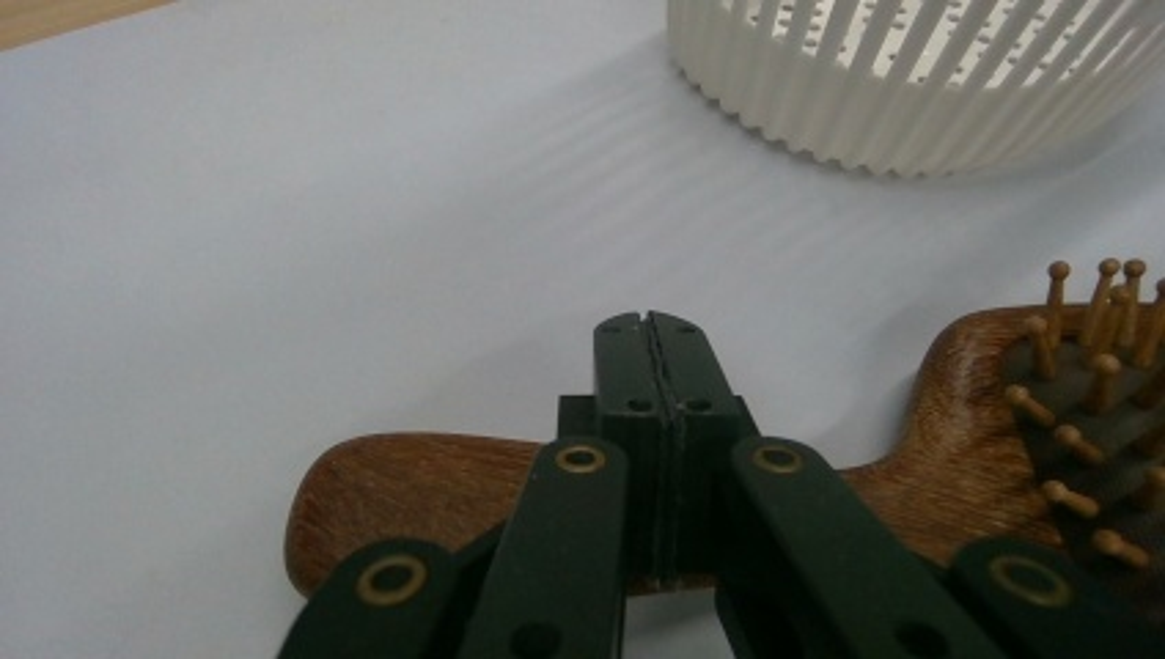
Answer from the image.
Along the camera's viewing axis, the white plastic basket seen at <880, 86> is 13.4 cm out.
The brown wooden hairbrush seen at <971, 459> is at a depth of 10.1 cm.
